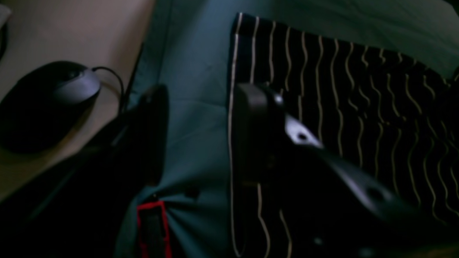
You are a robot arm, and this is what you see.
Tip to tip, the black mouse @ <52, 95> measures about 104 millimetres.
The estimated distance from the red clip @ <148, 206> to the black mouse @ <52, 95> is 140 millimetres.
